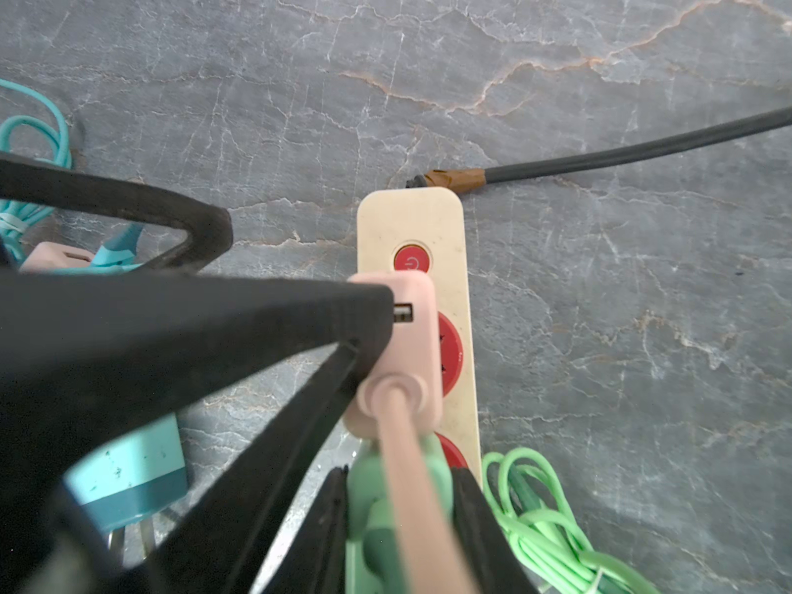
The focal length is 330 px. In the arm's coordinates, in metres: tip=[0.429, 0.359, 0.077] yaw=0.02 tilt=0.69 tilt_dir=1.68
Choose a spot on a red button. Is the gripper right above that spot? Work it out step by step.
Red button: at (411, 258)
Going straight down, the gripper lands at: (401, 485)
Gap right in the image ≈ 0.001 m
Gap up in the image ≈ 0.073 m
Image right, in the arm's axes = (cos(yaw), sin(yaw)) = (cos(0.02), sin(0.02)) = (1.000, 0.020)
Image up, in the arm's axes = (-sin(yaw), cos(yaw)) = (-0.020, 1.000)
Move = gap right · image right + gap up · image up = 0.001 · (1.000, 0.020) + 0.073 · (-0.020, 1.000) = (0.000, 0.073) m
Goal = tip + move = (0.429, 0.359) + (0.000, 0.073) = (0.429, 0.432) m
Distance to move = √(0.000² + 0.073²) = 0.073 m
Lined up (within 0.02 m)? 0.073 ≥ 0.02, so no
